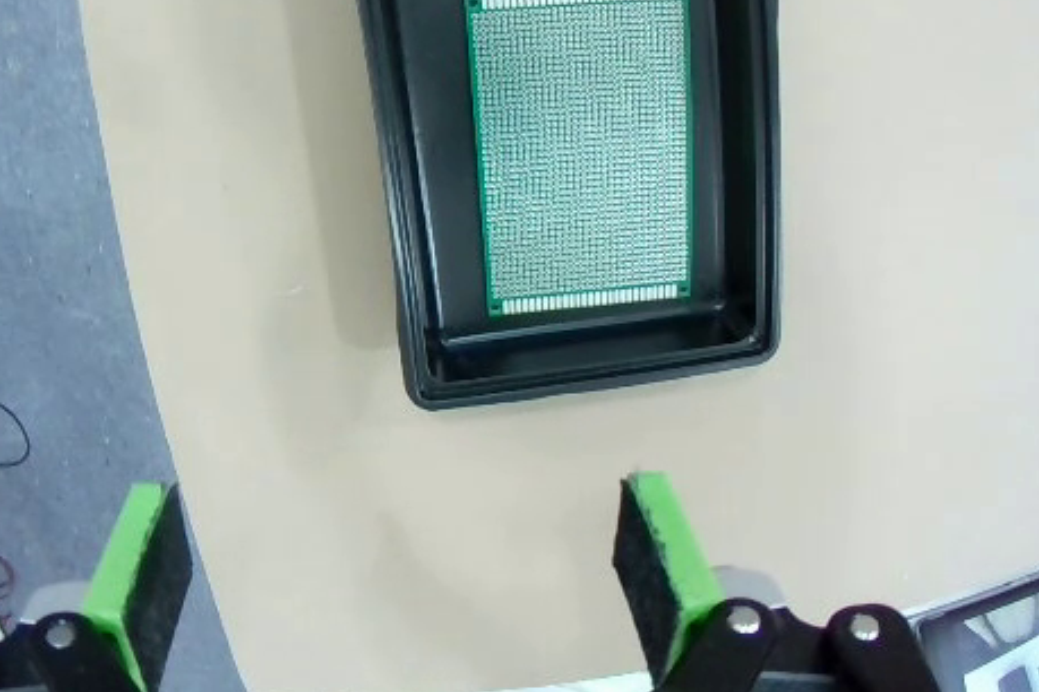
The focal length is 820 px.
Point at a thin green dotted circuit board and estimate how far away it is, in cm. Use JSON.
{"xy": [578, 66], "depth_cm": 27.9}
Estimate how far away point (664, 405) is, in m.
0.32
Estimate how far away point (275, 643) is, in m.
0.37
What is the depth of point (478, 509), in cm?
34.1
